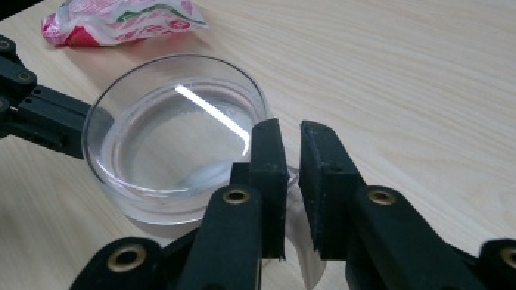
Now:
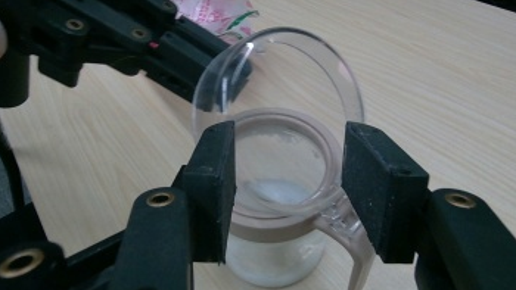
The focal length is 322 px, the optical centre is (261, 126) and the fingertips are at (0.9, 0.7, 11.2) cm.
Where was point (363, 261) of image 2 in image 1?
[307, 251]
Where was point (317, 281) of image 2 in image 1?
[280, 268]
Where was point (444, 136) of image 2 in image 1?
[408, 89]
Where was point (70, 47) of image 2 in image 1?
out of view
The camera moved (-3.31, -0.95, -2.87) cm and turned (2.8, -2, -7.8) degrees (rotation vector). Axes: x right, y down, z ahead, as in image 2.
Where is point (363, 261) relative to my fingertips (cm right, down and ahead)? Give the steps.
Same point in image 1: (307, 251)
Lens distortion: small
With the camera's turn undone = (307, 251) rotated by (-2.8, 2, 7.8) degrees = (301, 276)
Shift in x = 301 - 363 = -62 px
Pixels from centre = 301 - 261 = 40 px
Depth = (focal length * move right - pixels from centre * move ahead) / shift = (322 * (-3.31) - 40 * (-2.87)) / (-62) = (-1065.82 - (-114.8)) / (-62) = -951.02 / (-62) = 15.3 cm
Right of the camera = (x - centre x) * depth / focal length = (363 - 261) * 15.3 / 322 = 4.8 cm
Down from the camera = (y - centre y) * depth / focal length = (261 - 126) * 15.3 / 322 = 6.4 cm
Offset = (right, down, depth) - fingertips = (4.8, 6.4, 15.3) - (0.9, 0.7, 11.2) = (3.9, 5.7, 4.1) cm
If I closed now, would that point be between the fingertips? no
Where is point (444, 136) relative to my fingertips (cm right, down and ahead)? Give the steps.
Same point in image 1: (408, 89)
Lens distortion: small
With the camera's turn undone = (408, 89) rotated by (-2.8, 2, 7.8) degrees = (424, 126)
Shift in x = 424 - 444 = -20 px
Pixels from centre = 424 - 261 = 163 px
Depth = (focal length * move right - pixels from centre * move ahead) / shift = (322 * (-3.31) - 163 * (-2.87)) / (-20) = (-1065.82 - (-467.81)) / (-20) = -598.01 / (-20) = 29.9 cm
Right of the camera = (x - centre x) * depth / focal length = (444 - 261) * 29.9 / 322 = 17.0 cm
Down from the camera = (y - centre y) * depth / focal length = (136 - 126) * 29.9 / 322 = 0.9 cm
Offset = (right, down, depth) - fingertips = (17.0, 0.9, 29.9) - (0.9, 0.7, 11.2) = (16.1, 0.2, 18.7) cm
If I closed now, would that point be between the fingertips? no
